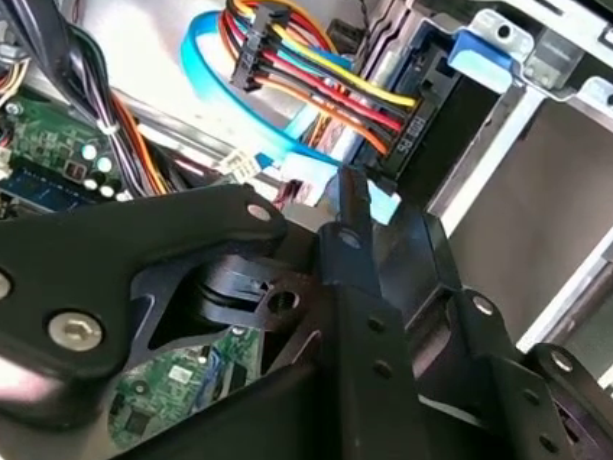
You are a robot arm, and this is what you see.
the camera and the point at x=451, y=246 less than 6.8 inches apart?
no
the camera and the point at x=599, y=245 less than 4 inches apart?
no
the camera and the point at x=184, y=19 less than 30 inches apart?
yes
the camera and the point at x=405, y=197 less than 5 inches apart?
no
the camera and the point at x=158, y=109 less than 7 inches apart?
no
